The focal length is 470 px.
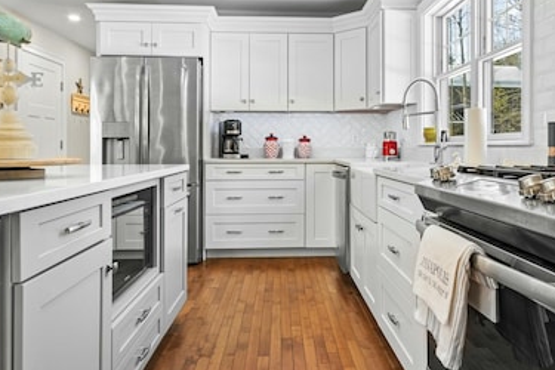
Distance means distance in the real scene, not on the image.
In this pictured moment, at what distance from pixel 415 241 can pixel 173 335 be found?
157 cm

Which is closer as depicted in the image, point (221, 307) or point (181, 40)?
point (221, 307)

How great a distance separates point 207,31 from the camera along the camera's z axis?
4.60 m

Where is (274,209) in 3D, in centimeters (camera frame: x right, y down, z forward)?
(-2, 22, 451)

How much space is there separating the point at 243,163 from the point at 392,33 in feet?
5.89

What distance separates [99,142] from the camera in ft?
14.5

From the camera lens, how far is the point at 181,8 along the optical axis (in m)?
4.47

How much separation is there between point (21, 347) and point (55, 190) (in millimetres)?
367

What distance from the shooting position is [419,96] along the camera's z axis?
3.86 m

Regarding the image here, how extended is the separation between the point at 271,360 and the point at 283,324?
47 cm

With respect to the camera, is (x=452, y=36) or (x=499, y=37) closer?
(x=499, y=37)

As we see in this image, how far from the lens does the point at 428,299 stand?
46.4 inches

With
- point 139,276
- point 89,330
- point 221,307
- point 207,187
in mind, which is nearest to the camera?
point 89,330

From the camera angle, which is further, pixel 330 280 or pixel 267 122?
pixel 267 122

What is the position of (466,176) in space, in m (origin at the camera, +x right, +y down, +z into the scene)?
(0.57, -0.03, 1.37)

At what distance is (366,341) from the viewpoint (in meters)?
2.55

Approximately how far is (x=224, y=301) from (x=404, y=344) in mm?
1607

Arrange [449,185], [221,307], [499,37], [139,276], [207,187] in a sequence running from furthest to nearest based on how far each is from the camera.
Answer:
[207,187] → [221,307] → [499,37] → [139,276] → [449,185]

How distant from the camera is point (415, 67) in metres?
3.97

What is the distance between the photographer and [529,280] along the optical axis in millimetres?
807

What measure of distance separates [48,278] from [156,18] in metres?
3.82

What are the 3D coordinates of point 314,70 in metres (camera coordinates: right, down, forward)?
(0.38, -1.18, 4.77)

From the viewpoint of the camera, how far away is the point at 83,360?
1.46 metres
